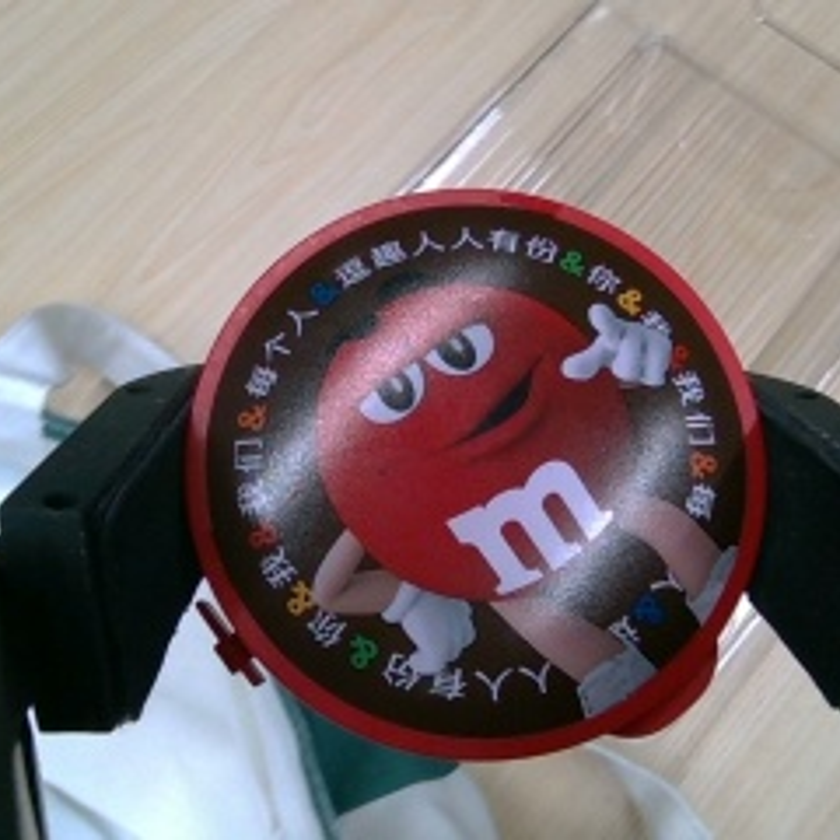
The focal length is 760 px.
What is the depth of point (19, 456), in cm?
23.4
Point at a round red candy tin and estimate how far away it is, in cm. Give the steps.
Pixel: (477, 446)
Edge pixels: (190, 474), (761, 474)
Apparent size = 761 - 190 = 571 px
Actual size ≈ 5.8 cm
Depth = focal length × actual size / apparent size = 760 × 5.8 / 571 = 7.7 cm
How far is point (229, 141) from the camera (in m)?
0.332
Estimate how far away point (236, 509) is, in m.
0.075
